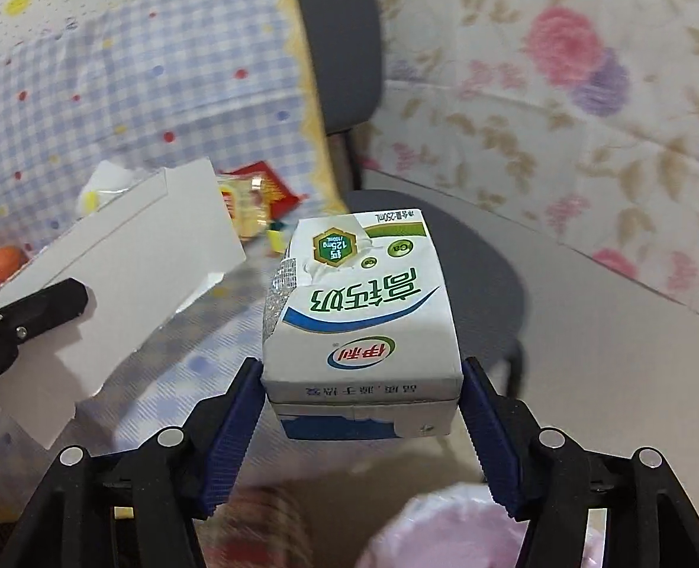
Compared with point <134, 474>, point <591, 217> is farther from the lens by 34.7 centimetres.
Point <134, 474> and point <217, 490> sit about 2.0 centimetres from each other.
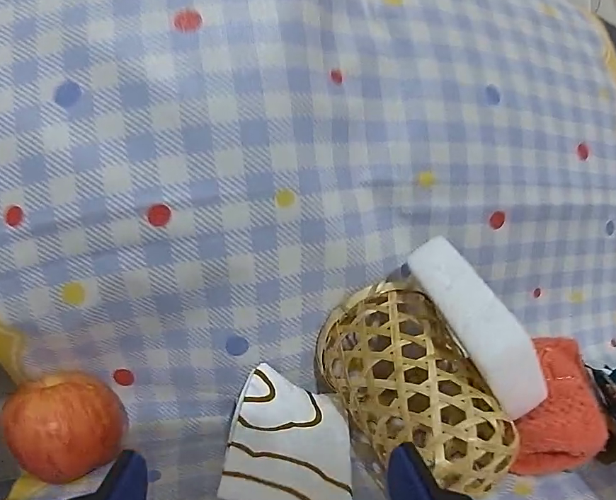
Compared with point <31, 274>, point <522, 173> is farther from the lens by 10.7 centimetres.
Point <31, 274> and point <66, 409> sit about 8.3 centimetres from each other.
